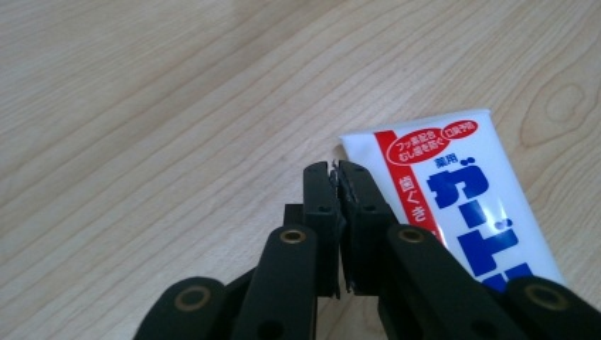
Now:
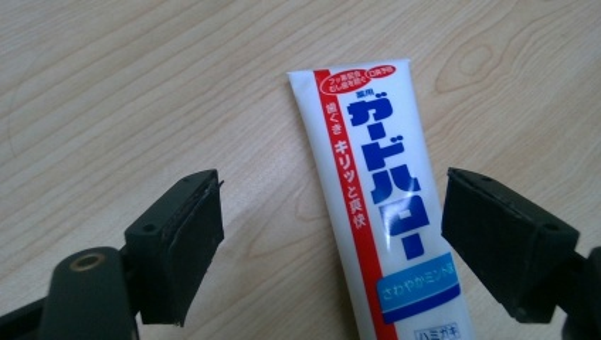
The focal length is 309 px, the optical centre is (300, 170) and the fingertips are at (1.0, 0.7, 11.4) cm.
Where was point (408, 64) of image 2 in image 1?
[489, 116]
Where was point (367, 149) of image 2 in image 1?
[465, 240]
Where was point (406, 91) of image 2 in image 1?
[498, 153]
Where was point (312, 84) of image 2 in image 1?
[375, 151]
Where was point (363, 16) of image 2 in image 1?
[419, 59]
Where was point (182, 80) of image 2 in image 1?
[209, 150]
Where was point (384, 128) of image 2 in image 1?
[483, 209]
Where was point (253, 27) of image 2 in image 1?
[290, 82]
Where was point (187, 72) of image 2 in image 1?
[216, 141]
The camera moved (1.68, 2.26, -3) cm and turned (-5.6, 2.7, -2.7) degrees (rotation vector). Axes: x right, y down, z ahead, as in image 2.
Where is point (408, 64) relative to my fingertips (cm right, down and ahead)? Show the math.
In image 1: (489, 116)
Lens distortion: small
With the camera's turn undone = (489, 116) rotated by (5.6, -2.7, 2.7) degrees = (476, 95)
Shift in x = 476 - 408 = 68 px
Pixels from centre = 476 - 300 = 176 px
Depth = (focal length · move right - pixels from centre · move ahead) / shift = (309 · 1.68 - 176 · (-3)) / 68 = (519.12 - (-528)) / 68 = 1047.12 / 68 = 15.4 cm
Right of the camera = (x - centre x) · depth / focal length = (408 - 300) · 15.4 / 309 = 5.4 cm
Down from the camera = (y - centre y) · depth / focal length = (64 - 170) · 15.4 / 309 = -5.3 cm
Offset = (right, down, depth) - fingertips = (5.4, -5.3, 15.4) - (1.0, 0.7, 11.4) = (4.4, -6.0, 4.0) cm
Between the fingers? no
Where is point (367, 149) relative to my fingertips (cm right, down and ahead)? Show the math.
In image 1: (465, 240)
Lens distortion: small
With the camera's turn undone = (465, 240) rotated by (5.6, -2.7, 2.7) degrees = (441, 215)
Shift in x = 441 - 367 = 74 px
Pixels from centre = 441 - 300 = 141 px
Depth = (focal length · move right - pixels from centre · move ahead) / shift = (309 · 1.68 - 141 · (-3)) / 74 = (519.12 - (-423)) / 74 = 942.12 / 74 = 12.7 cm
Right of the camera = (x - centre x) · depth / focal length = (367 - 300) · 12.7 / 309 = 2.8 cm
Down from the camera = (y - centre y) · depth / focal length = (149 - 170) · 12.7 / 309 = -0.9 cm
Offset = (right, down, depth) - fingertips = (2.8, -0.9, 12.7) - (1.0, 0.7, 11.4) = (1.8, -1.6, 1.3) cm
Between the fingers? no
